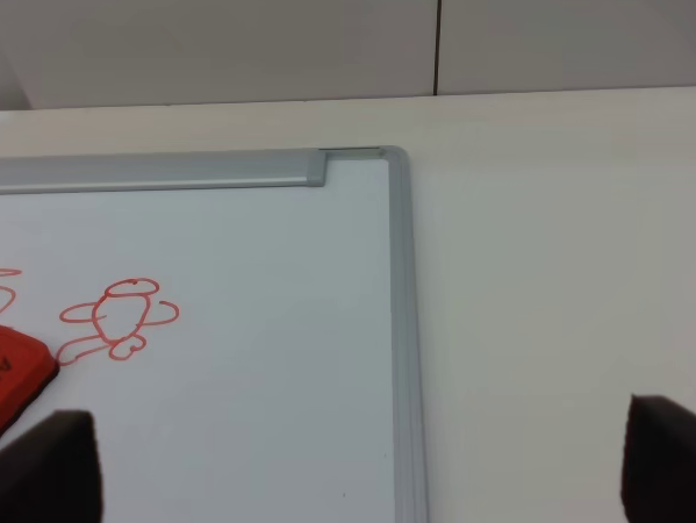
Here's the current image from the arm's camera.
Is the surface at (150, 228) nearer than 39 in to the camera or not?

yes

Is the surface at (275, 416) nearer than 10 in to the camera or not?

no

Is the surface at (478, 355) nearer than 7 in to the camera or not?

no

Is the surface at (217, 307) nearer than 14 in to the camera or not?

no

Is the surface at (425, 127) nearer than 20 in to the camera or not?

no

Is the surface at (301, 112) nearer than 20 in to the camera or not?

no

